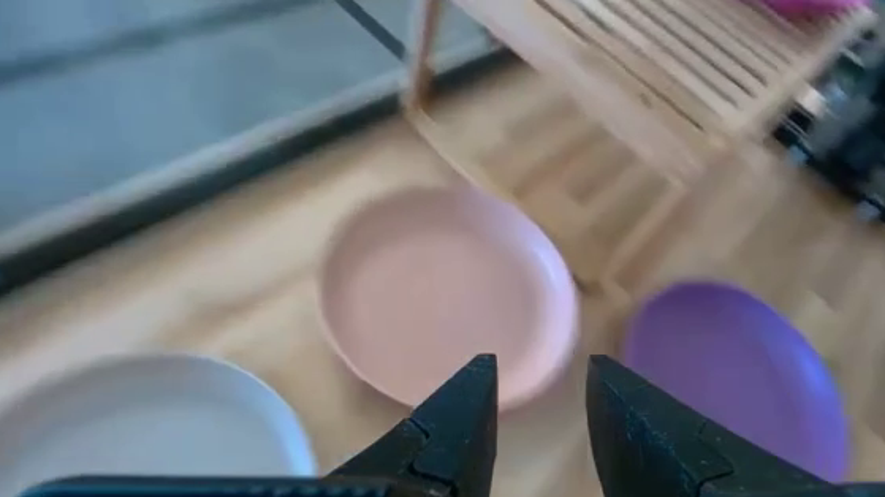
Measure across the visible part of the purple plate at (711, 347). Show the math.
Actual size ≈ 19.3 cm
Opposite edges: (644, 305), (846, 424)
Apparent size = √((846 - 644)² + (424 - 305)²) = 234 px
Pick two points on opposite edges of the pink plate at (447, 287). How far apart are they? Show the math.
Actual size ≈ 19.2 cm
Opposite edges: (320, 298), (575, 298)
Apparent size = 575 - 320 = 255 px
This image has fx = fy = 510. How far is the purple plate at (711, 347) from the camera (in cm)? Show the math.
Distance from the camera = focal length · actual size / apparent size = 510 · 19.3 / 234 = 42.1 cm
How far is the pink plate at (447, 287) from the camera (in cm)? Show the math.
Distance from the camera = focal length · actual size / apparent size = 510 · 19.2 / 255 = 38.4 cm
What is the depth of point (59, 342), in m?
0.313
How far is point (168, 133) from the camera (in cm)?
141.0
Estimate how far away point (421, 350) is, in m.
0.378
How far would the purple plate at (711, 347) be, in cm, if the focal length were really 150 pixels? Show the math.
Distance from the camera = focal length · actual size / apparent size = 150 · 19.3 / 234 = 12.4 cm
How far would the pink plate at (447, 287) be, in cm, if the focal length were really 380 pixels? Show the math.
Distance from the camera = focal length · actual size / apparent size = 380 · 19.2 / 255 = 28.6 cm
